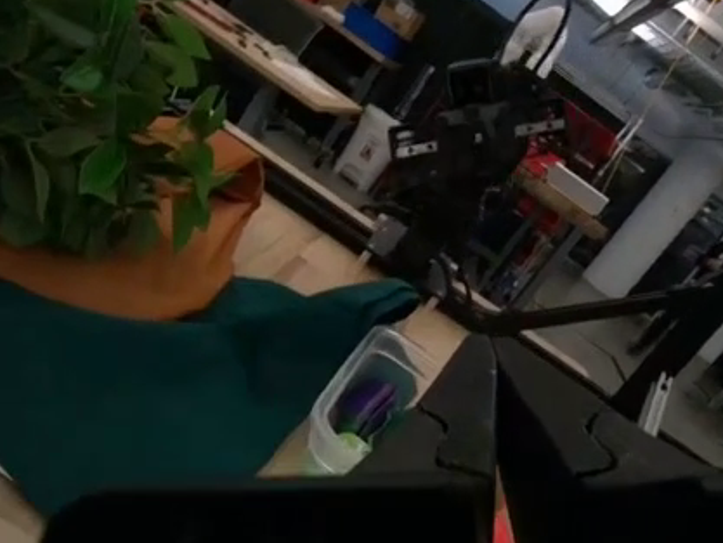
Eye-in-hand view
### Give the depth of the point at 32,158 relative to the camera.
35.6 centimetres

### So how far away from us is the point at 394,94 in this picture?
458.2 centimetres

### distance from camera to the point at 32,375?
30.6 centimetres

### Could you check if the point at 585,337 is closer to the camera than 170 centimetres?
no

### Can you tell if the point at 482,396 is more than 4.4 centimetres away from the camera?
yes

